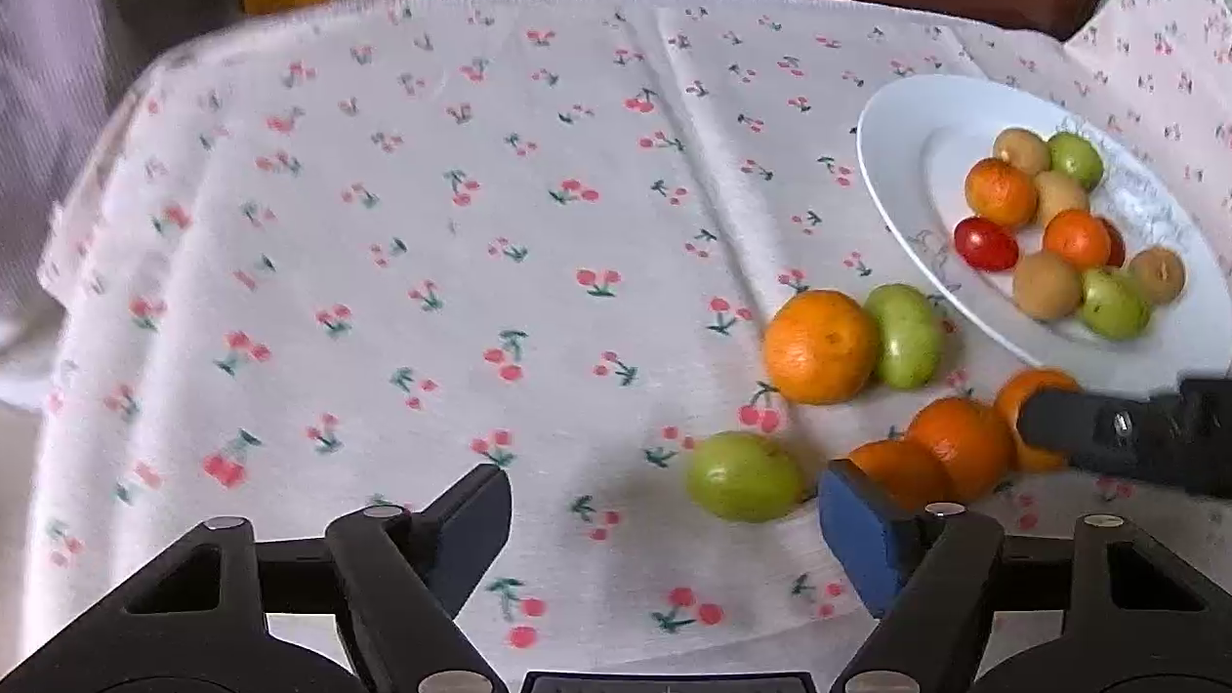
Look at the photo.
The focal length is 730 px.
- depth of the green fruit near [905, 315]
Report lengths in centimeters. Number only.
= 22.2
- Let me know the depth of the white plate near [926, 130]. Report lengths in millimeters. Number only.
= 320
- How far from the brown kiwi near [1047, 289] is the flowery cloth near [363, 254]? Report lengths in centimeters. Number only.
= 24.1
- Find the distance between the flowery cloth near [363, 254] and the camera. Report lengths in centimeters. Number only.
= 23.0
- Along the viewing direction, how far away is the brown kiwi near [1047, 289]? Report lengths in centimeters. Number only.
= 24.1
